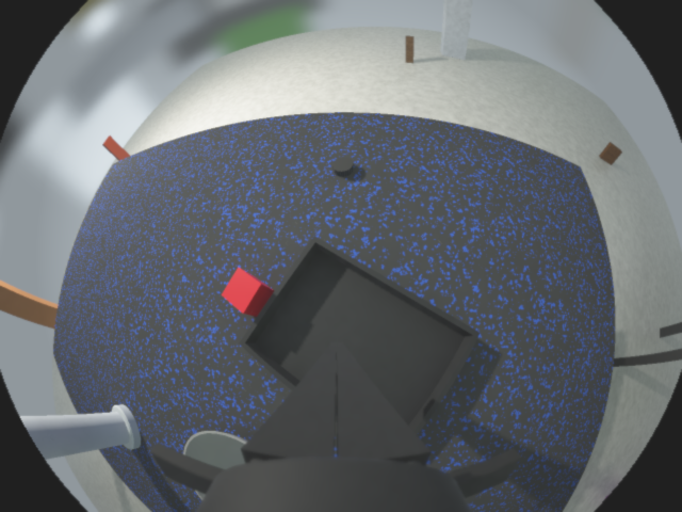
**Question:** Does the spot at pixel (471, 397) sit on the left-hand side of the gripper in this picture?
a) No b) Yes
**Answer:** a

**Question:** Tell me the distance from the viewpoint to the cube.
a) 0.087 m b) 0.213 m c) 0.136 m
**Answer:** b

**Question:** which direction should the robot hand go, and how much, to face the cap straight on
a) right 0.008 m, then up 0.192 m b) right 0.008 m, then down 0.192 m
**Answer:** a

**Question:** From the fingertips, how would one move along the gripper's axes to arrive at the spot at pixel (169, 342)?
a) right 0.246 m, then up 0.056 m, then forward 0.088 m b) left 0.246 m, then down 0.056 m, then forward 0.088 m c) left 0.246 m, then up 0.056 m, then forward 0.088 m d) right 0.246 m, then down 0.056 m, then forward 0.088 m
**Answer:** b

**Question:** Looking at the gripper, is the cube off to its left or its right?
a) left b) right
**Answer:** a

